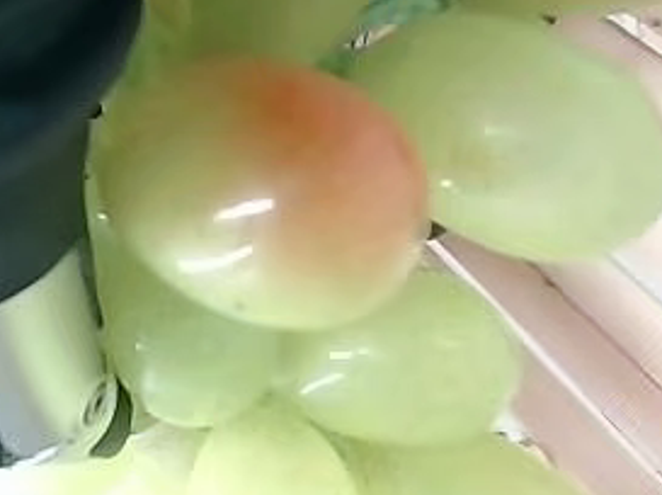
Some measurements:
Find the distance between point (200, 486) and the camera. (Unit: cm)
10.0 cm.

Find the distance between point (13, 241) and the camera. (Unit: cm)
6.5 cm.

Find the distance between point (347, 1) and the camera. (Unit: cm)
8.9 cm.

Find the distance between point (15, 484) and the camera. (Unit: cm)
10.7 cm.

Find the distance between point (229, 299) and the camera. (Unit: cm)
7.7 cm.

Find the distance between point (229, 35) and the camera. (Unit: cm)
8.7 cm.

